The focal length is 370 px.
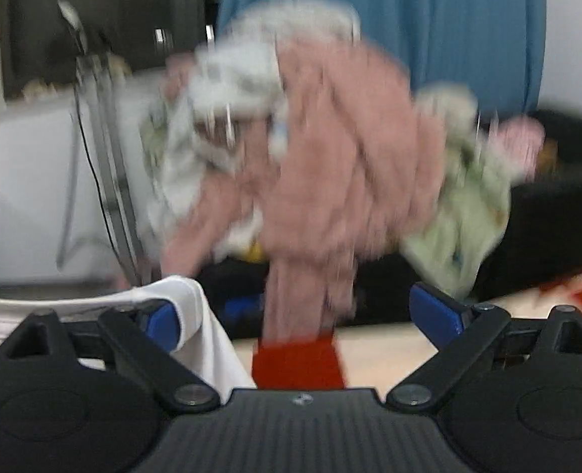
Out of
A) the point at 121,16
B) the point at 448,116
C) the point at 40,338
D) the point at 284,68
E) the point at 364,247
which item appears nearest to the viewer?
the point at 40,338

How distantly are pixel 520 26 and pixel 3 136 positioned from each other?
2264mm

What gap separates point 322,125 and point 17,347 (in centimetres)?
74.5

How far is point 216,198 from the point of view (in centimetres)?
88.2

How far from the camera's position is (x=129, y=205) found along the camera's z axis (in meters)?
1.192

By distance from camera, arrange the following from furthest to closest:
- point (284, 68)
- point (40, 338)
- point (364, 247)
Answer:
point (364, 247) > point (284, 68) > point (40, 338)

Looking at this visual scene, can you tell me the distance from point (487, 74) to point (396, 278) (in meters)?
1.039

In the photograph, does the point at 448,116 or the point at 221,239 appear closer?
the point at 221,239

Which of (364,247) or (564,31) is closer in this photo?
(364,247)

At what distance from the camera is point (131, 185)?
1.240 m

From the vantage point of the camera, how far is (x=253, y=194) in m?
0.875

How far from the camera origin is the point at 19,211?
50.65 inches

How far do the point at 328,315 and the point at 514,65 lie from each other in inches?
53.63

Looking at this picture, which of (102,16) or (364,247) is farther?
(102,16)

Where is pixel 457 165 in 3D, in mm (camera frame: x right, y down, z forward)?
(468, -193, 958)

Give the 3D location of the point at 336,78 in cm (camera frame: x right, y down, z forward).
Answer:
(10.0, -34.7, 76.5)

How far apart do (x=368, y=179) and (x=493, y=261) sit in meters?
0.403

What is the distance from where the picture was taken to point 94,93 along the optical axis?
2.963 ft

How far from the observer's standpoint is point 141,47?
48.03 inches

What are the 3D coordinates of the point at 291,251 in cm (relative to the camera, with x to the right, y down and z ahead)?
(0.0, 3.2, 79.7)

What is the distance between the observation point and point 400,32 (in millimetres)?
1205

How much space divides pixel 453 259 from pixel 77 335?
37.47 inches

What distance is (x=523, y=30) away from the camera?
1.237 m
